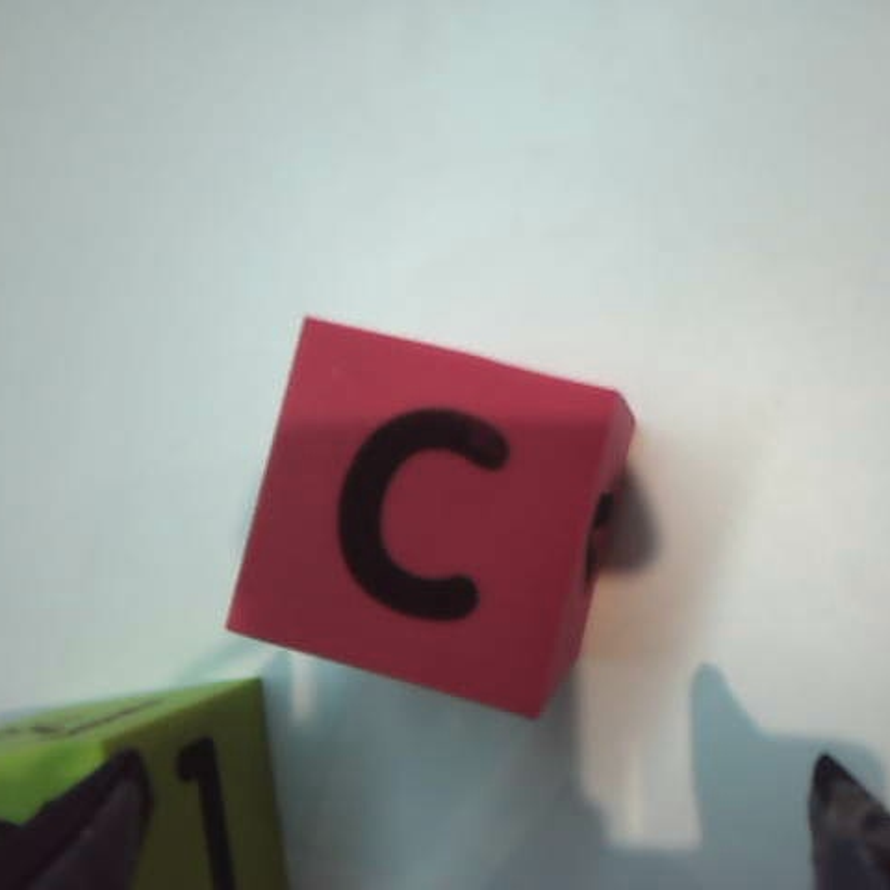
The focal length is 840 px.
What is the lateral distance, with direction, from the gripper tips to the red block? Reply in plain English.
Lining my fingers up with the red block takes a sideways move of 1.0 centimeters left.
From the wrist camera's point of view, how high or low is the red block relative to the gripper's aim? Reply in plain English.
Viewed through the wrist-mounted camera, the red block is displaced vertically from the gripper's boresight by 0.7 centimeters up.
